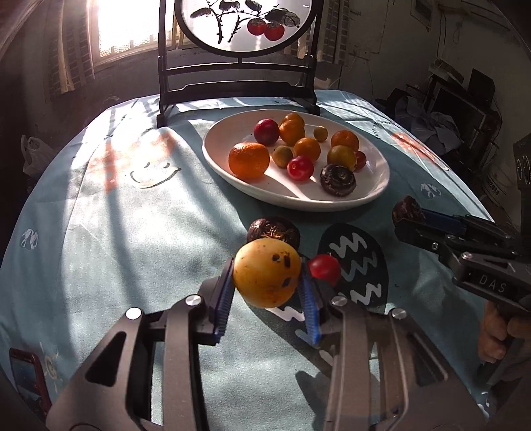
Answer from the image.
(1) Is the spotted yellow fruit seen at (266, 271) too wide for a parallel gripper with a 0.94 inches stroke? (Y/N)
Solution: Y
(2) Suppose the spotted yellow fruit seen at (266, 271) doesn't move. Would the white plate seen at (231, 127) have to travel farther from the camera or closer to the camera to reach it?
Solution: closer
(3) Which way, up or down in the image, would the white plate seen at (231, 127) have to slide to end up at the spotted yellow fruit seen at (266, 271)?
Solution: down
